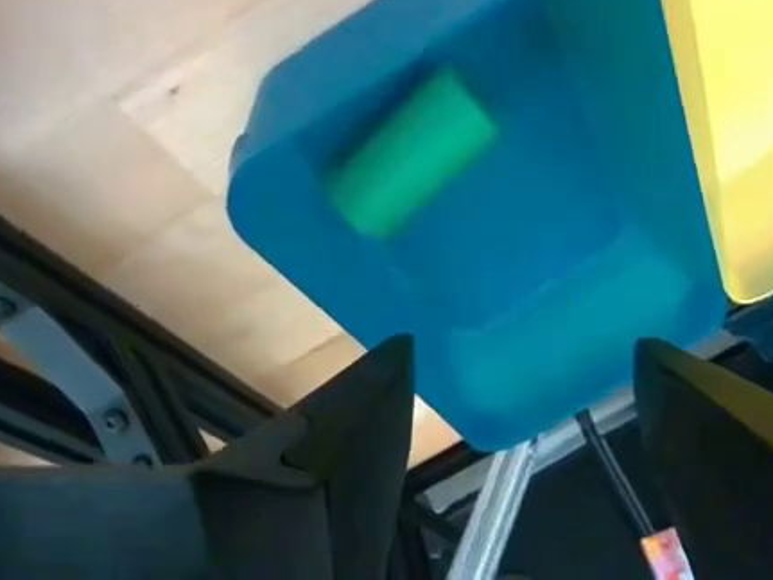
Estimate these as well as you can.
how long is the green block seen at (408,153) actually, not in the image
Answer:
Probably 0.060 metres.
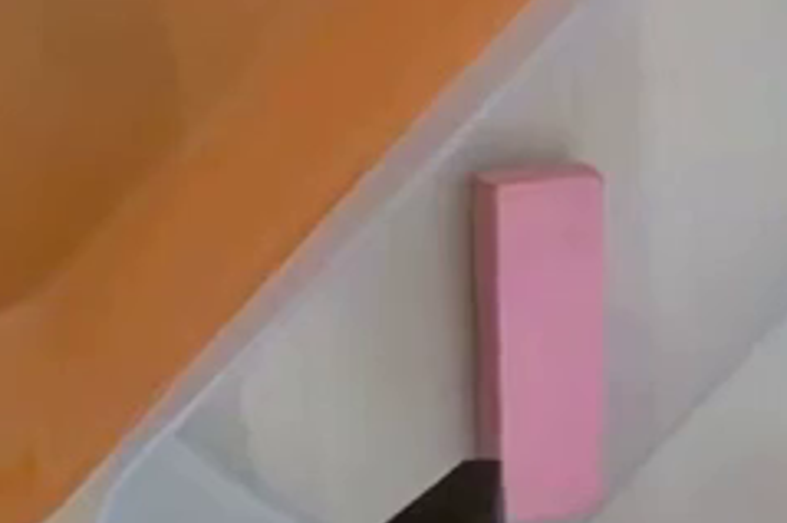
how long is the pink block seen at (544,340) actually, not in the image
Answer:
Probably 0.077 metres.
